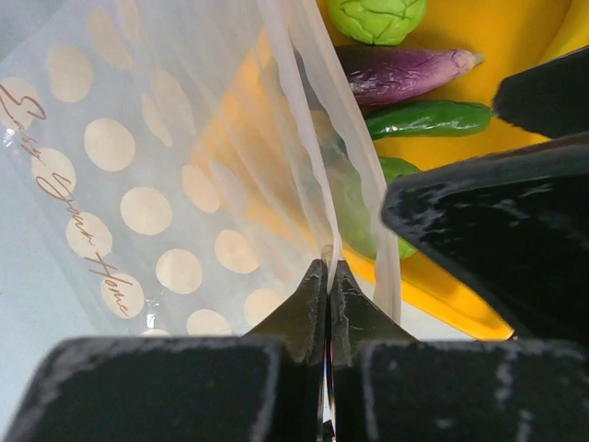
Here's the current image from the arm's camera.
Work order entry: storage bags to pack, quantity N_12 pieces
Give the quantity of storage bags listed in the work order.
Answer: The work order lists N_12 pieces.
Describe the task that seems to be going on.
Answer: A gripper seems to be pinching the edge of a polka-dot plastic bag, perhaps to open or close it.
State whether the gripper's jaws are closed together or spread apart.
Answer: The gripper's jaws are closed together, pinching the edge of the plastic.
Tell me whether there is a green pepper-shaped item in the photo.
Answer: Yes, there is one.
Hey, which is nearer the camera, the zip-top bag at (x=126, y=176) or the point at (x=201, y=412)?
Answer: the point at (x=201, y=412)
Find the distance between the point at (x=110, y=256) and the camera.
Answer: 27.8 cm
